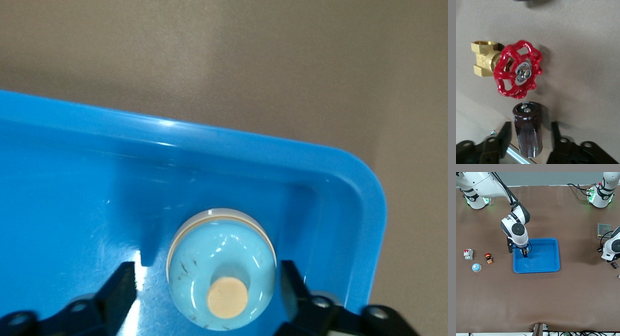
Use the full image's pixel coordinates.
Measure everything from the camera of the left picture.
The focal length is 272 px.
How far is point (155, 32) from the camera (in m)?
0.156
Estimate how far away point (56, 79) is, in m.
0.155
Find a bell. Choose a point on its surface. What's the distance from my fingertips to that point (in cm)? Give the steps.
Where the fingertips would meet: pixel (207, 267), depth ≈ 16.4 cm
Bell: pixel (220, 269), depth ≈ 13.2 cm
Forward = object depth - fingertip depth = 13.2 - 16.4 = -3.2 cm
Right of the fingertips ≈ 0.8 cm
Down from the fingertips ≈ -1.0 cm
Straight-line distance = sqrt(forward^2 + right^2 + down^2) = sqrt((-3.2)^2 + 0.8^2 + (-1.0)^2) = 3.4 cm
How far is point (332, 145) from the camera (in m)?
0.170
